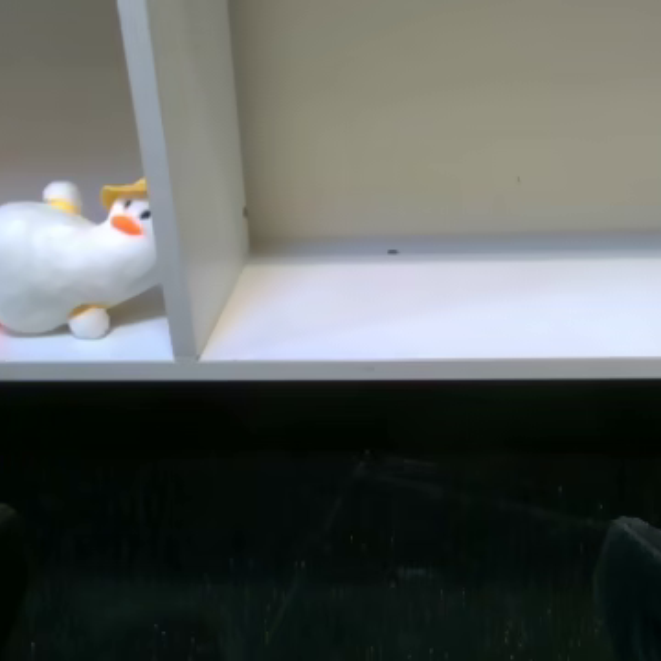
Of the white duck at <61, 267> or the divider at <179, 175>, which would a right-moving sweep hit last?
the divider
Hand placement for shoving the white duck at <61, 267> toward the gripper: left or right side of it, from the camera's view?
left
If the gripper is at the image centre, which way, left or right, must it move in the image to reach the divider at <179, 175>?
left
